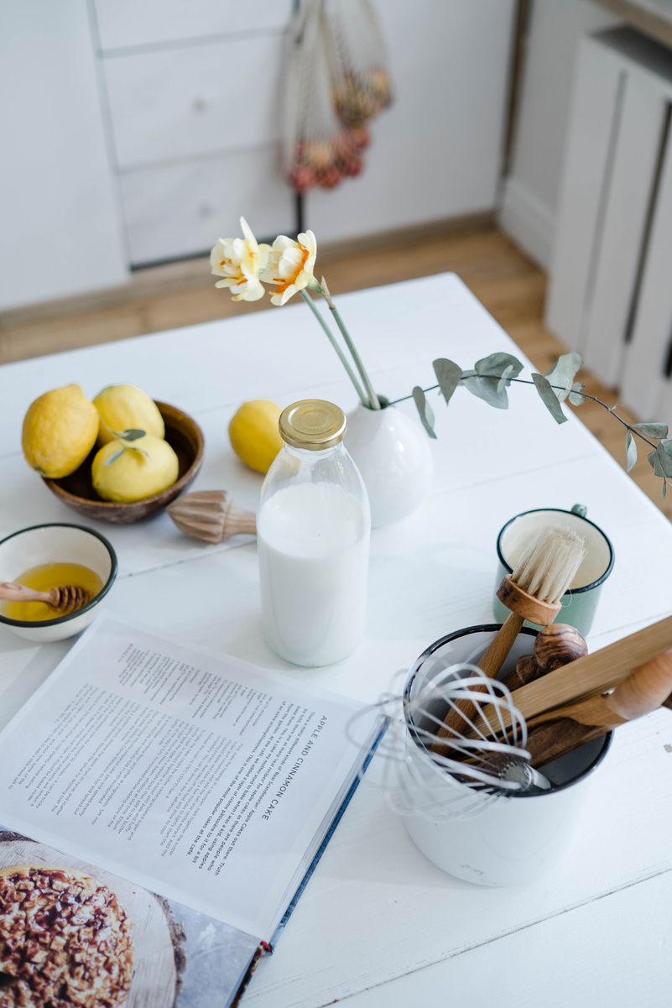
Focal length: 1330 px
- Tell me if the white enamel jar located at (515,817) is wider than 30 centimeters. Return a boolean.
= False
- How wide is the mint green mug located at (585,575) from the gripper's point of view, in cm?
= 8.8
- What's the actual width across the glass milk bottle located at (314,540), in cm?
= 7.7
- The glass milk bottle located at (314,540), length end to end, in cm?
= 18.4
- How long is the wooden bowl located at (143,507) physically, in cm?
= 12.2
